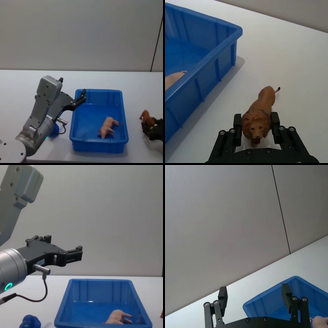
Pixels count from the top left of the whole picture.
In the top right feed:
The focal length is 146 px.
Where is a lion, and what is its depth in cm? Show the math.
Location: (258, 116)
Opposite edges: (245, 112), (270, 118)
Size in pixels = √((270 − 245)² + (118 − 112)²) = 26 px
Actual size ≈ 2.8 cm
Distance from the camera = focal length × actual size ÷ size in pixels = 146 × 2.8 ÷ 26 = 15.7 cm
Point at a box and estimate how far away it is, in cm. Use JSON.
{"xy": [201, 15], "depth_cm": 25.7}
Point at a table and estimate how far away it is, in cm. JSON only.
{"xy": [319, 73], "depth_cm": 29.5}
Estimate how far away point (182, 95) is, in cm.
16.7
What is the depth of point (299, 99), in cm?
24.6
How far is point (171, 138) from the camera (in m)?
0.181
